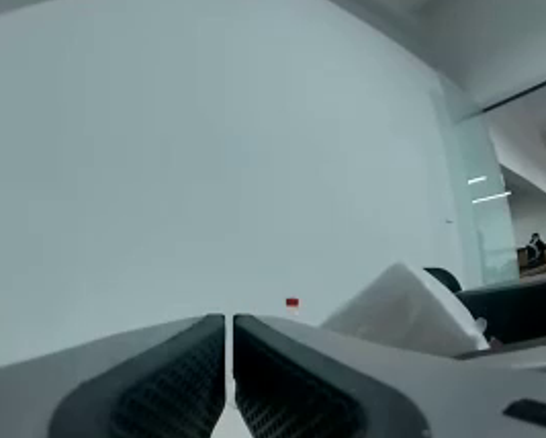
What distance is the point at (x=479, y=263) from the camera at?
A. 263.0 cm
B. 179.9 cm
B
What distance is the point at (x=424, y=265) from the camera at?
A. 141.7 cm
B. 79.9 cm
A
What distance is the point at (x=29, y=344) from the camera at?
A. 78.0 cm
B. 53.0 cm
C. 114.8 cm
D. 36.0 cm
B
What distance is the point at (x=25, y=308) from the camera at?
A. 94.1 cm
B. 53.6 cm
B
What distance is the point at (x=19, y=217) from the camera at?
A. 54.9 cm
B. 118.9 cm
A
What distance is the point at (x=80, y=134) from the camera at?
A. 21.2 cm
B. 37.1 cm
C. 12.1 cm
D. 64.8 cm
D
